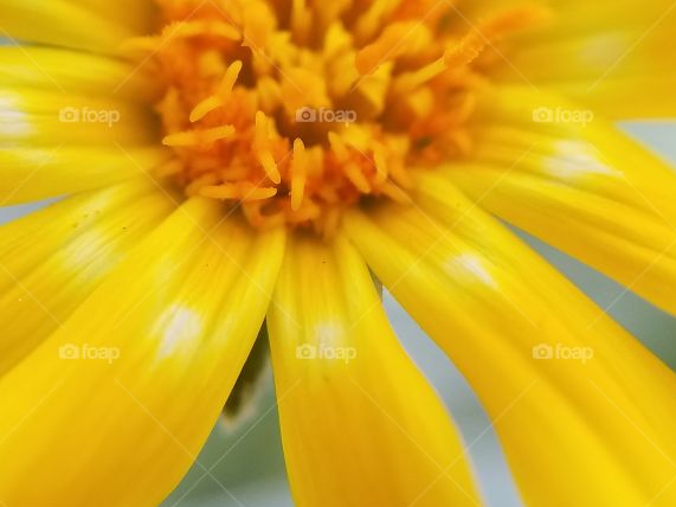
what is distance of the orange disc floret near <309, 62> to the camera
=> About 84 mm.
